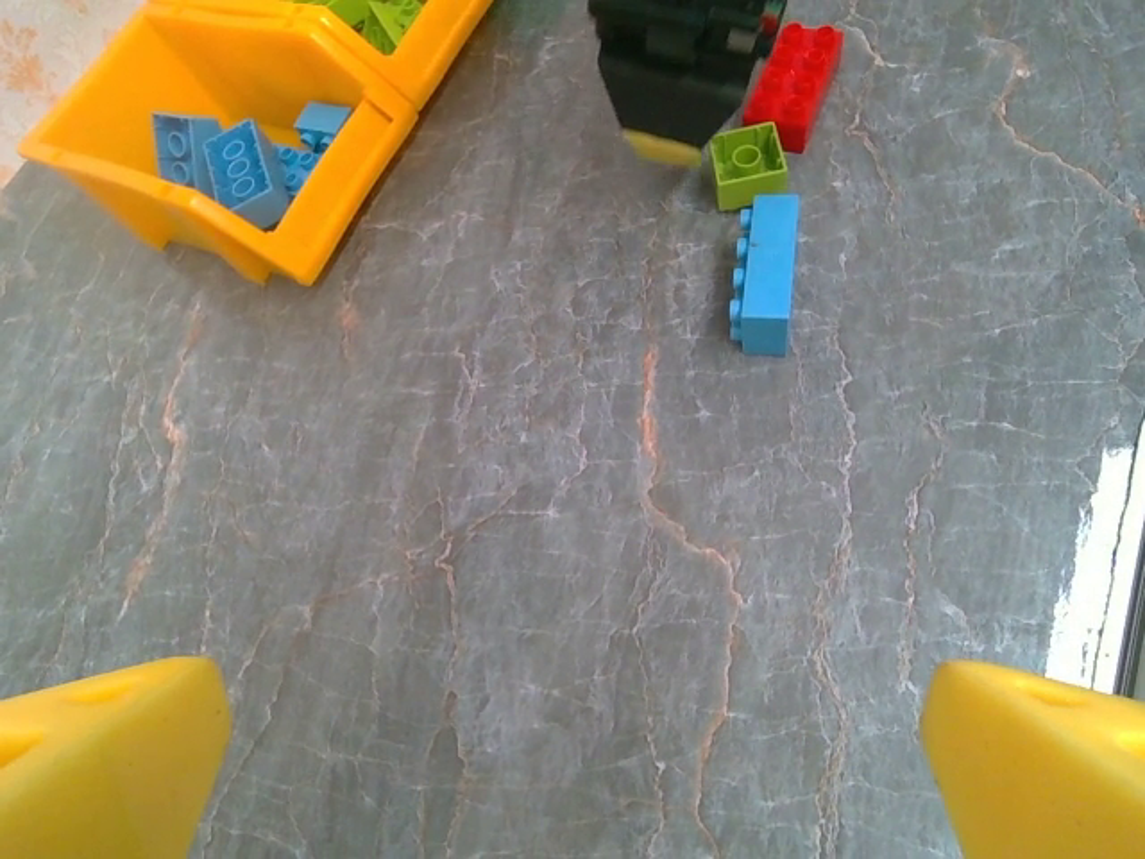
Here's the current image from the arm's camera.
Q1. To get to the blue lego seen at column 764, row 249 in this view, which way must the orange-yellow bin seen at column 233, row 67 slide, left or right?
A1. right

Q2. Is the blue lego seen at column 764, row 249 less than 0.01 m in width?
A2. no

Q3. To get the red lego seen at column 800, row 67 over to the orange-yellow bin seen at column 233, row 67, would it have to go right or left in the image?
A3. left

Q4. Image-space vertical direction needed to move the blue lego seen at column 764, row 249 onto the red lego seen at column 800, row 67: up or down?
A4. up

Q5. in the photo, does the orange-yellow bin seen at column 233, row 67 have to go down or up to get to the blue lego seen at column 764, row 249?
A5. down

